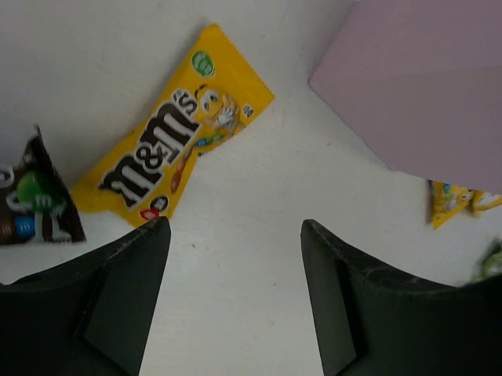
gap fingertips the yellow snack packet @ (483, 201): 39.9 cm
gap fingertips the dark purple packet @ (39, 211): 9.7 cm
